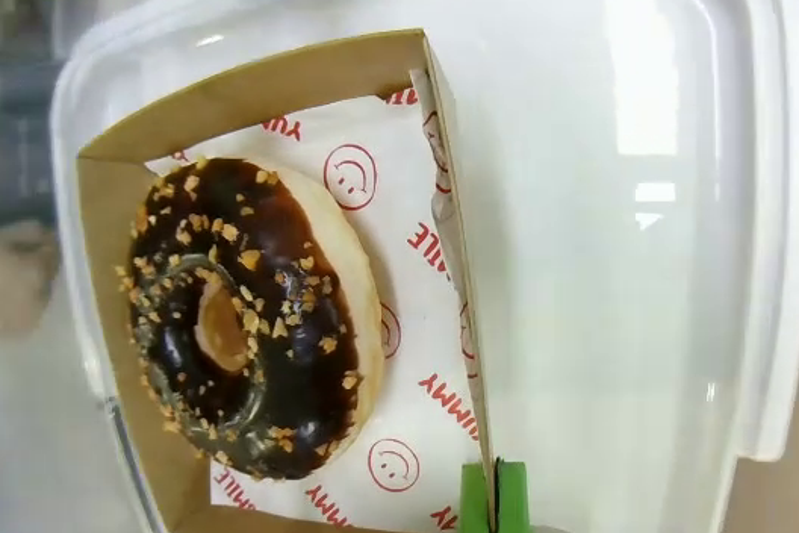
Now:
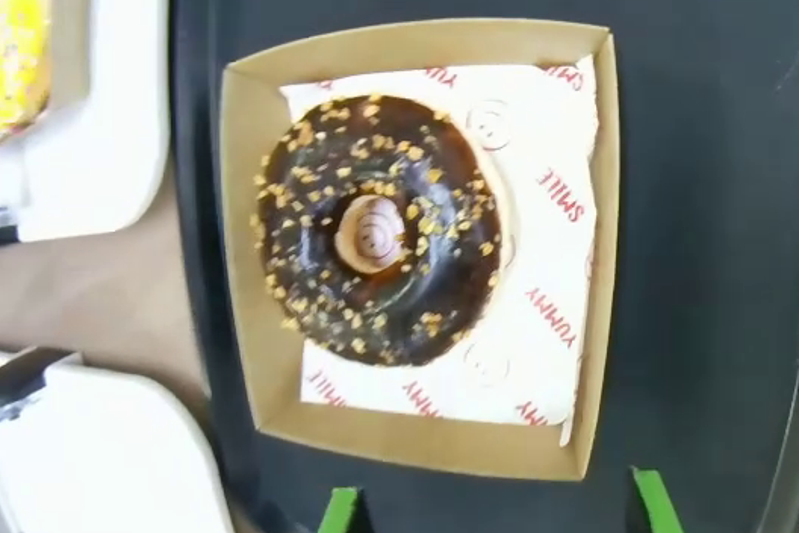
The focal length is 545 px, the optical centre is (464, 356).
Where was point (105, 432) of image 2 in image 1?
[464, 39]
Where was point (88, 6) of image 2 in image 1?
out of view
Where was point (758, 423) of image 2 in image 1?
out of view
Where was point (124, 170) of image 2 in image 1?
out of view
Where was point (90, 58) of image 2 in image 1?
out of view
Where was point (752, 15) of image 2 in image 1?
out of view
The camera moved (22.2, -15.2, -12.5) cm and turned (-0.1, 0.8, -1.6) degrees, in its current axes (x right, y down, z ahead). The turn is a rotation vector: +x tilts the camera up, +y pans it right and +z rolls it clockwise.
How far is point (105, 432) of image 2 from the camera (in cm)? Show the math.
In image 1: (464, 39)
Lens distortion: too large to triangulate
Estimated depth ~ 28.5 cm
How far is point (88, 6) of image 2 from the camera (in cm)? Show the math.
In image 1: out of view, so can't triangulate
Estimated depth ~ 18.9 cm
